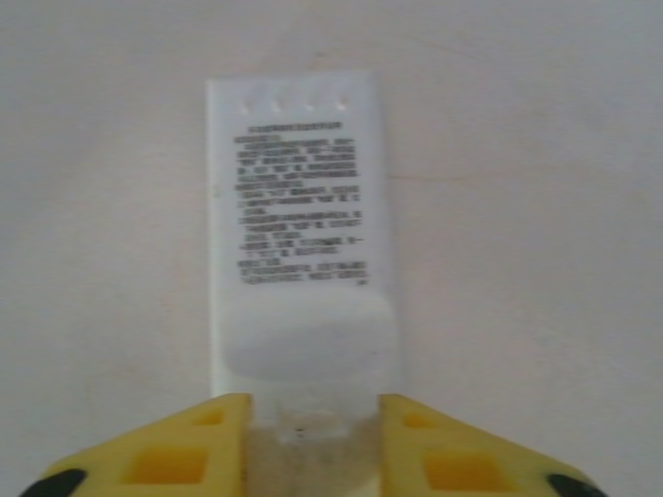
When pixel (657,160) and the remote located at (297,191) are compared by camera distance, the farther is pixel (657,160).
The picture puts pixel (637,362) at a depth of 14 cm.
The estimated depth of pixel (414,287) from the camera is 14 cm.
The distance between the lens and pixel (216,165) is 13 cm.
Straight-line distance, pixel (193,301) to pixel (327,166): 5 cm.
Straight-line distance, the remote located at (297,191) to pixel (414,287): 4 cm.
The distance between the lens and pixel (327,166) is 13 cm.
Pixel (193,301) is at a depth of 13 cm.
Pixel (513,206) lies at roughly 14 cm from the camera.
